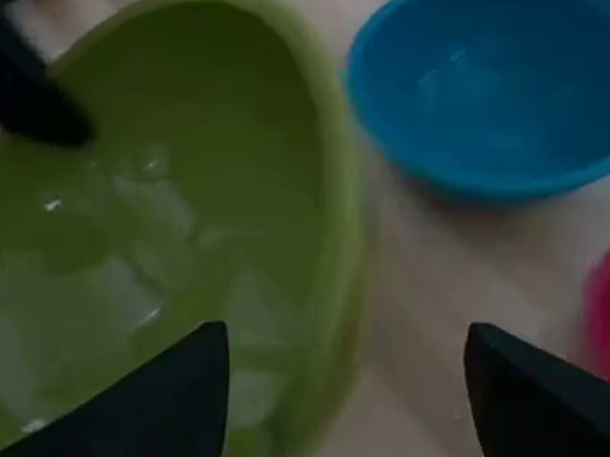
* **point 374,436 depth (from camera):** 0.262 m.
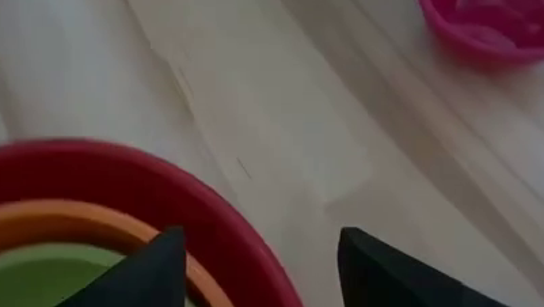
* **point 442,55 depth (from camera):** 0.347 m.
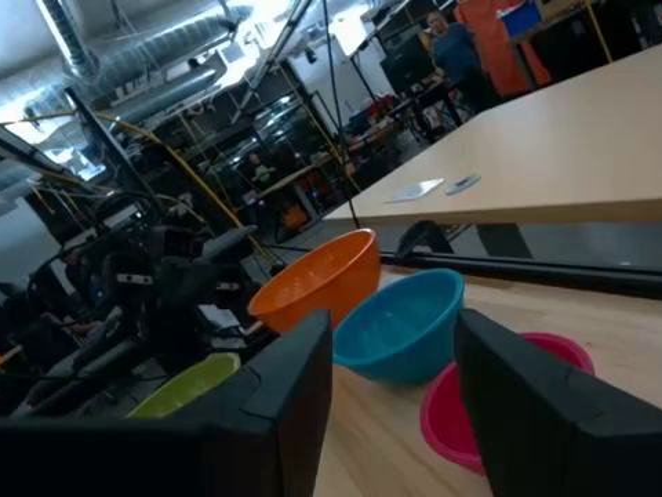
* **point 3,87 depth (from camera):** 3.888 m.
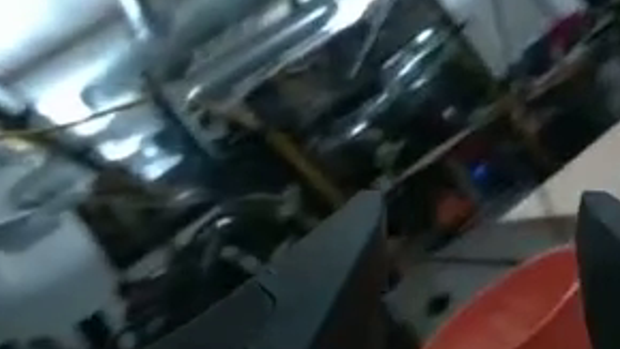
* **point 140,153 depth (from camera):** 4.867 m.
